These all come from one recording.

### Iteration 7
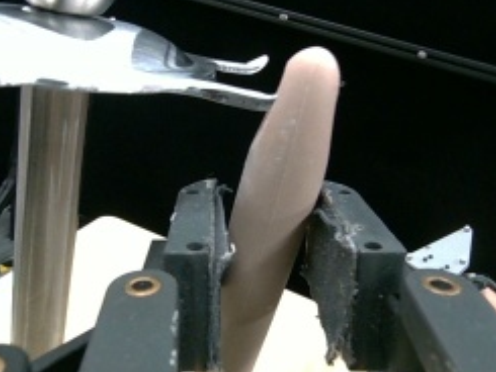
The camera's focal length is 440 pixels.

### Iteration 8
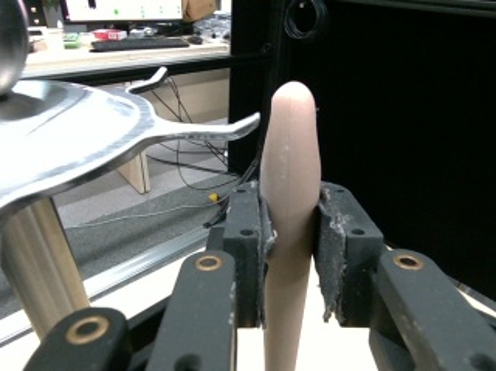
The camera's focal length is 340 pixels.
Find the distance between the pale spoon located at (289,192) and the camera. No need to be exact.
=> 0.09 metres
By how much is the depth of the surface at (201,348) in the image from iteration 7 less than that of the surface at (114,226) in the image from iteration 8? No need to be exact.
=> 1.57 metres
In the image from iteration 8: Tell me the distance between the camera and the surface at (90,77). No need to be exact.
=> 1.02 metres
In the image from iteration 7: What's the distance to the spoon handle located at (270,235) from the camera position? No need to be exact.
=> 0.09 metres
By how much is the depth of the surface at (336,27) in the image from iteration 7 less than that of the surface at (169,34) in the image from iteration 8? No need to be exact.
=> 0.77 metres
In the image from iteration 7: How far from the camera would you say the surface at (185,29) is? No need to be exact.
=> 1.27 metres
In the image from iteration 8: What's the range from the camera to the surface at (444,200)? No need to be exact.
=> 1.12 metres
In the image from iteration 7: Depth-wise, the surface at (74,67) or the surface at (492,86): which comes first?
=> The surface at (74,67)
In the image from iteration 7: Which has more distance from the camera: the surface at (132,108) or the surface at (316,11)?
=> The surface at (132,108)
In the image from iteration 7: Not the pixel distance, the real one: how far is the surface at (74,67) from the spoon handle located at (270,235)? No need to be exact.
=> 0.06 metres
